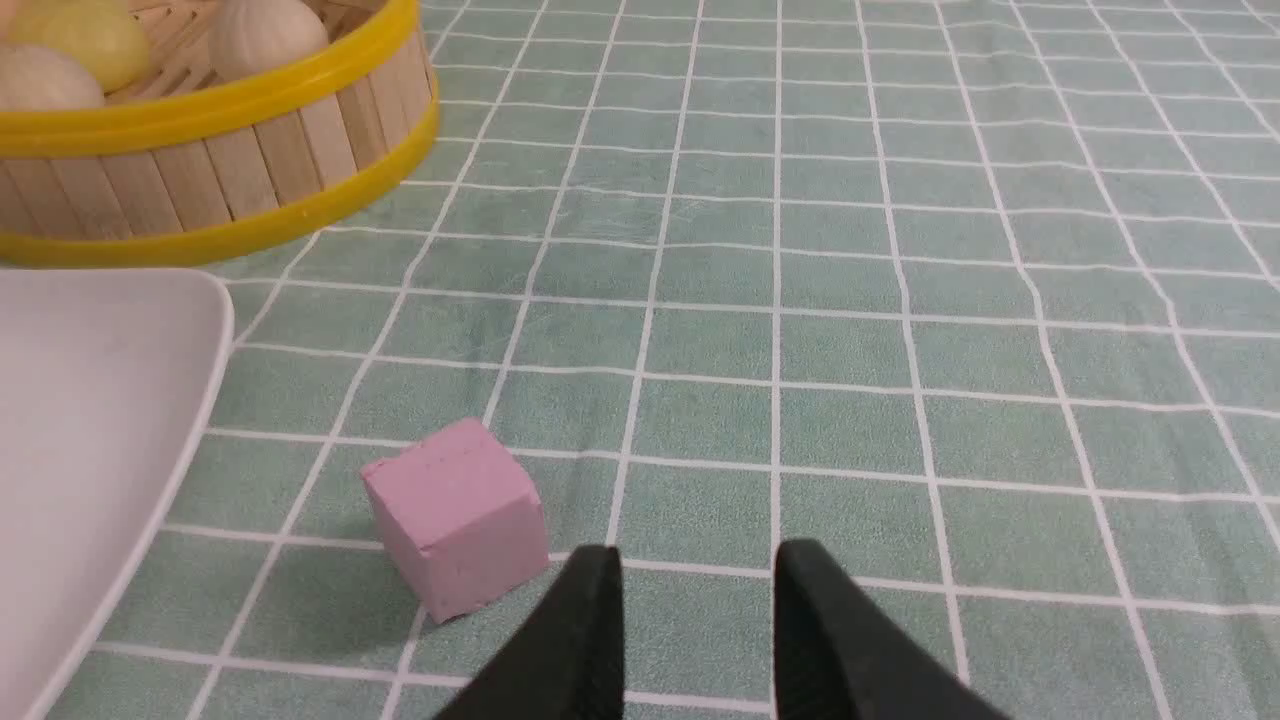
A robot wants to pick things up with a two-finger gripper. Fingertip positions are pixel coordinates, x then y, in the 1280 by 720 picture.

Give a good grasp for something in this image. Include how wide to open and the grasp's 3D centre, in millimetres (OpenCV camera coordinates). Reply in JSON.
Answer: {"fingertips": [[367, 597], [549, 495]], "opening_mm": 59, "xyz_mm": [-57, 48, 264]}

